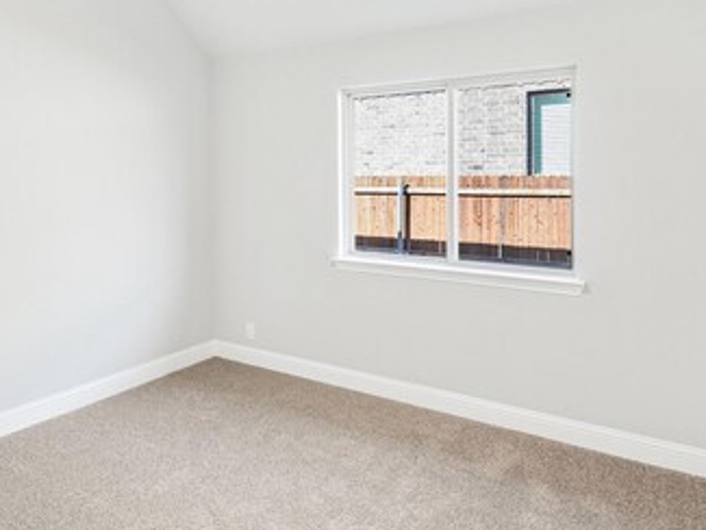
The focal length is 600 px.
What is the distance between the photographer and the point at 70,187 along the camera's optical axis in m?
3.42

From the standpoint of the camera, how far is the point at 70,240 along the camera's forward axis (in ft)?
11.4

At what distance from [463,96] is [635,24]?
991 millimetres

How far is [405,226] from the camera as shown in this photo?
406 centimetres

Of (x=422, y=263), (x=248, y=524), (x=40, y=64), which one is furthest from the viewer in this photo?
(x=422, y=263)

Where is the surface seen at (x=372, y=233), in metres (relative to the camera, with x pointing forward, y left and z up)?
(4.16, -0.11, 0.23)

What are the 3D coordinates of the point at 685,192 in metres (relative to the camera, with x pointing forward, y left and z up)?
(3.01, -1.55, 0.36)

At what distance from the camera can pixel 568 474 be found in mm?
3118

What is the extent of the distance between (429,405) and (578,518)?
1.22 m

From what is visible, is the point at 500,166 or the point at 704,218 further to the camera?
the point at 500,166

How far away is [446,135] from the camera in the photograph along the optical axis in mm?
3769

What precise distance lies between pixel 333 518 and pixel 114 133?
2571mm

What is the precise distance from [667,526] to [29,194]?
11.2 ft

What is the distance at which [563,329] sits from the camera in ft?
11.2

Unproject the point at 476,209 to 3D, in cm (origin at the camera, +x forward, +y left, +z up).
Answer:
(379, -74, 36)

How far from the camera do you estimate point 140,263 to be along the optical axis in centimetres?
396

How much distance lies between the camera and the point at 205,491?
281 cm

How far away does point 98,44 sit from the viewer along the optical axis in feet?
11.4

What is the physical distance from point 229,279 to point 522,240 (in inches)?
84.7

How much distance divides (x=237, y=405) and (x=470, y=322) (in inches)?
58.8

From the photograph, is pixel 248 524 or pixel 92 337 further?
pixel 92 337

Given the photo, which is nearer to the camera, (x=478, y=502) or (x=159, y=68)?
(x=478, y=502)

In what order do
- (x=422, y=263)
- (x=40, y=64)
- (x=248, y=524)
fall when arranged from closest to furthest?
(x=248, y=524) < (x=40, y=64) < (x=422, y=263)
